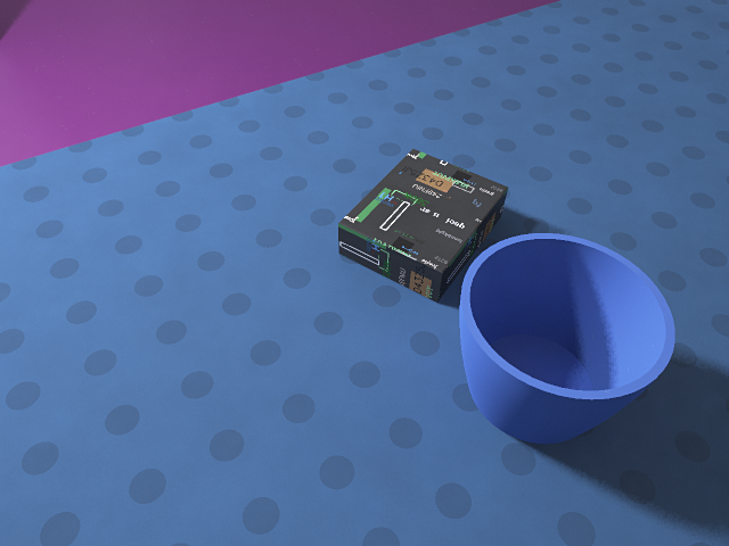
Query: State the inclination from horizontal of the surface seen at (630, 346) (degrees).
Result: 79 deg
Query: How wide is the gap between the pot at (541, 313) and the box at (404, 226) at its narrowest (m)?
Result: 0.032 m
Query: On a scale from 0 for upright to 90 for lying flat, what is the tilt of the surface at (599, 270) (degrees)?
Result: 6 deg
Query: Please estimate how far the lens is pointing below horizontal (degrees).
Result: 49 deg
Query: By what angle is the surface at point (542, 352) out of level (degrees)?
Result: 0 deg
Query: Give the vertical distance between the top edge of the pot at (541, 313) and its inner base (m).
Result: 0.069 m
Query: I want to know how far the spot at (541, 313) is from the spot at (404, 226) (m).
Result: 0.099 m
